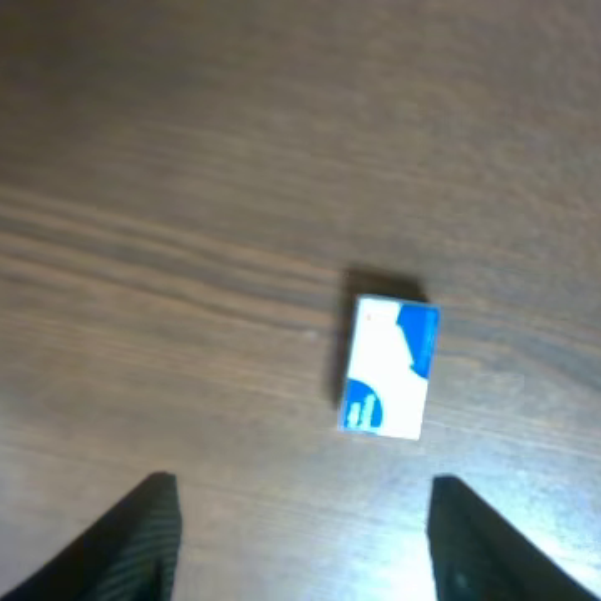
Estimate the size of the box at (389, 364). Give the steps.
True size ≈ 5.2 cm
Endpoints: (378, 435), (399, 300)
Apparent size = sqrt((399 - 378)^2 + (435 - 300)^2) = 137 px
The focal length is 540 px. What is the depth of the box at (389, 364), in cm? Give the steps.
Distance from the camera = focal length * true size / apparent size = 540 * 5.2 / 137 = 20.5 cm
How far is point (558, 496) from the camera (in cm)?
22.3
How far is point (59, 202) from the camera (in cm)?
21.7
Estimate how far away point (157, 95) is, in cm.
21.3
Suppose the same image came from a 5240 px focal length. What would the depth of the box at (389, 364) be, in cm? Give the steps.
Distance from the camera = focal length * true size / apparent size = 5240 * 5.2 / 137 = 198.9 cm
